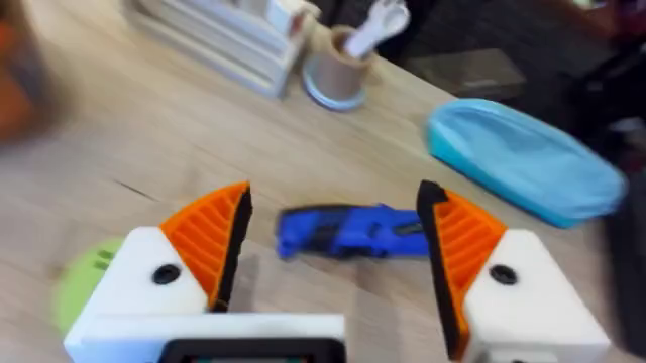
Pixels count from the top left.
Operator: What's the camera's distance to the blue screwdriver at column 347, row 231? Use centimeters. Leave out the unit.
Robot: 33.8
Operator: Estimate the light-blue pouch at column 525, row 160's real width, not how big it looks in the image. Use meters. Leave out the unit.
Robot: 0.104
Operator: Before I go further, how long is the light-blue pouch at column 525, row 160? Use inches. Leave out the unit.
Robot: 9.5
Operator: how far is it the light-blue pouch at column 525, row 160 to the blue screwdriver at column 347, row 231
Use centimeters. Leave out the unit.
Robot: 24.0
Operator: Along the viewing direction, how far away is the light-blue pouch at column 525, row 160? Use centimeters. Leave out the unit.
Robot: 42.9
